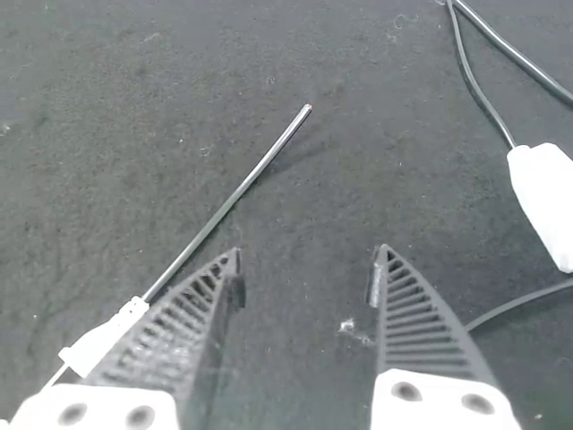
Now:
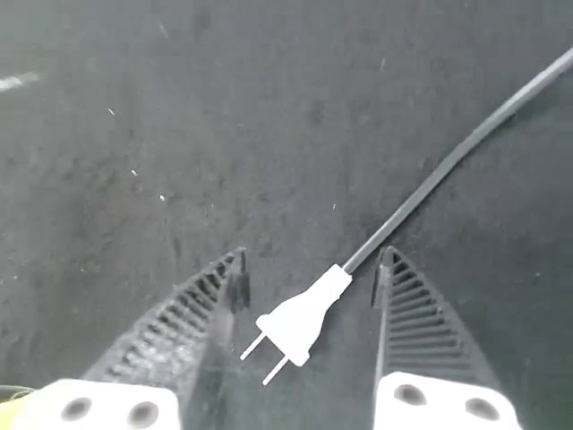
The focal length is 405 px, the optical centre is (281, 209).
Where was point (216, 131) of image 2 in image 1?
[48, 202]
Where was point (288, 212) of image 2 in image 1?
[104, 261]
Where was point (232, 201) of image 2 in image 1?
[55, 257]
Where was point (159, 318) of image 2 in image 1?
on the gripper
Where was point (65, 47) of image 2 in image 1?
out of view
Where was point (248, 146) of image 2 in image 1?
[74, 212]
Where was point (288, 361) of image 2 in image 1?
hidden
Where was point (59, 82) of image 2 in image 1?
out of view
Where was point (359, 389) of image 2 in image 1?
hidden
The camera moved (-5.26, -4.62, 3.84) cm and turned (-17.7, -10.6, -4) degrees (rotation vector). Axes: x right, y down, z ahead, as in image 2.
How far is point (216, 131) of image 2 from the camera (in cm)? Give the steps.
Same point in image 1: (48, 202)
Lens distortion: small
Corrected for the turn = (48, 202) rotated by (17.7, 10.6, 4) degrees = (135, 64)
Parallax in x = 135 - 216 = -81 px
Pixels from centre = 135 - 281 = -146 px
Depth = (focal length × move right - pixels from centre × move ahead) / parallax = (405 × (-5.26) - (-146) × 3.84) / (-81) = (-2130.3 - (-560.64)) / (-81) = -1569.66 / (-81) = 19.4 cm
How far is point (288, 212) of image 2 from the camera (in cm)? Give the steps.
Same point in image 1: (104, 261)
Lens distortion: small
Corrected for the turn = (104, 261) rotated by (17.7, 10.6, 4) degrees = (188, 126)
Parallax in x = 188 - 288 = -100 px
Pixels from centre = 188 - 281 = -93 px
Depth = (focal length × move right - pixels from centre × move ahead) / parallax = (405 × (-5.26) - (-93) × 3.84) / (-100) = (-2130.3 - (-357.12)) / (-100) = -1773.18 / (-100) = 17.7 cm
